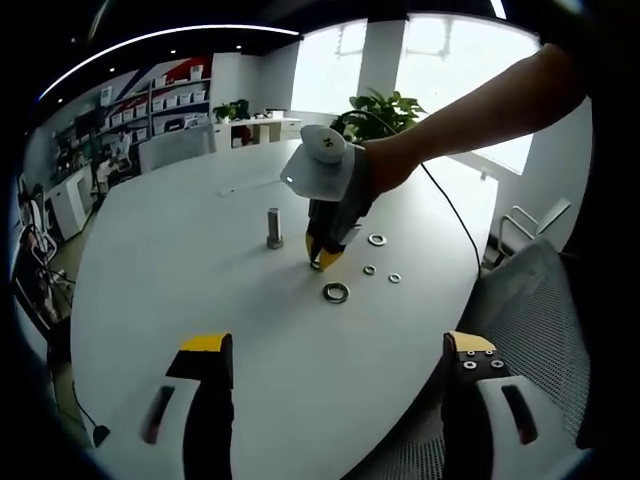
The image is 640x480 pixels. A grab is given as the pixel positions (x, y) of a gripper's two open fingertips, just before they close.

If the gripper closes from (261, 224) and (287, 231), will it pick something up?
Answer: Yes

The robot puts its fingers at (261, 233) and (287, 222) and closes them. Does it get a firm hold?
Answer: Yes

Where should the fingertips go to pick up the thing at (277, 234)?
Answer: [[263, 222], [284, 233]]

